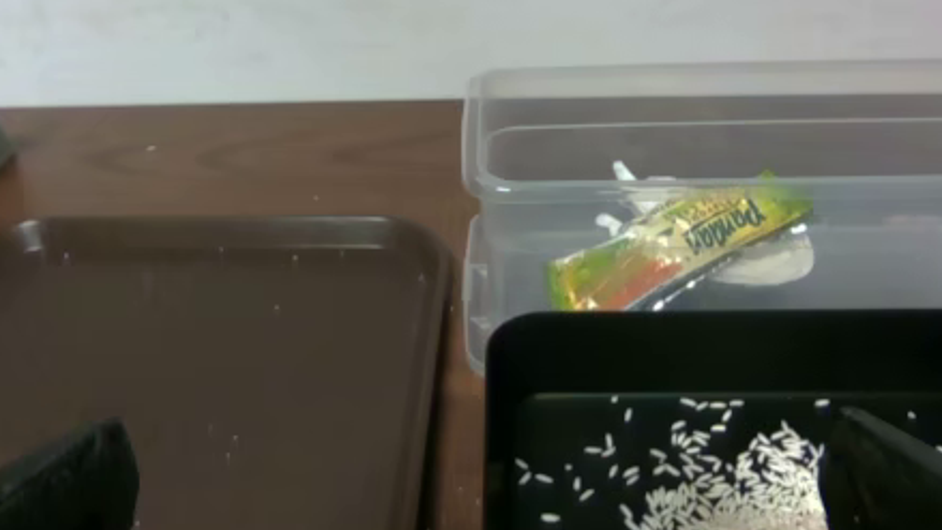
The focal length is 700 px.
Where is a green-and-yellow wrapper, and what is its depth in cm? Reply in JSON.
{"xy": [696, 230], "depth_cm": 34.9}
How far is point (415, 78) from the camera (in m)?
0.608
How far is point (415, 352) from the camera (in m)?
0.343
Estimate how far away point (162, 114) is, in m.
0.614
